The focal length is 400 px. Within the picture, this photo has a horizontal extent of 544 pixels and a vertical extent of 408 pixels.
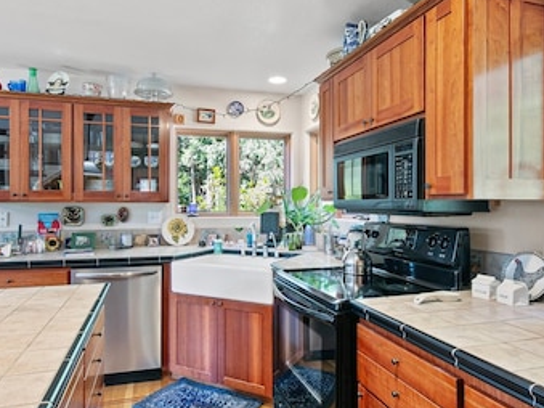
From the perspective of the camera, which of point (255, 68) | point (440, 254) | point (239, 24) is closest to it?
point (440, 254)

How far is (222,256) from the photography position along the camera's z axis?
3.23 metres

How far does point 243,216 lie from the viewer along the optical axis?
3815mm

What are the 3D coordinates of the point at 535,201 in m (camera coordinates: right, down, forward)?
(1.08, -0.01, 1.68)

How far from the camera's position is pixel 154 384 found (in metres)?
2.90

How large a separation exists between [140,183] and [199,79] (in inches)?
41.2

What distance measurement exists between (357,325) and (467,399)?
21.9 inches

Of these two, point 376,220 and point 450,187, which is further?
point 376,220

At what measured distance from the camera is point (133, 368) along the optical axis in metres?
2.91

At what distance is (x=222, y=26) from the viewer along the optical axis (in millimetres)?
2515

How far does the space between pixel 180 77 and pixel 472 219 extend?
259 centimetres

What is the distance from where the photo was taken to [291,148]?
3.98 meters

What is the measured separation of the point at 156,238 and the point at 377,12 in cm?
247

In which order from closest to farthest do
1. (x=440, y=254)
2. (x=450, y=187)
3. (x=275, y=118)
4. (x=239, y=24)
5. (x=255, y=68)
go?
(x=450, y=187)
(x=440, y=254)
(x=239, y=24)
(x=255, y=68)
(x=275, y=118)

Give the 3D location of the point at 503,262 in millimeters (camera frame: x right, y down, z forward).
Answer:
(1012, 257, 1789)

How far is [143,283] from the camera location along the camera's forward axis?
9.56 feet

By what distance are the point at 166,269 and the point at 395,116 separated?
1992mm

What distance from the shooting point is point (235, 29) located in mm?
2560

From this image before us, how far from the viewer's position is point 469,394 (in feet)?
3.48

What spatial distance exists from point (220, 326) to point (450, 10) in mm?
2223

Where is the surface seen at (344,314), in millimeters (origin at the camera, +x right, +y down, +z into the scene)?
(284, 436, 1600)

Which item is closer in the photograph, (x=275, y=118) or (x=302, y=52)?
(x=302, y=52)
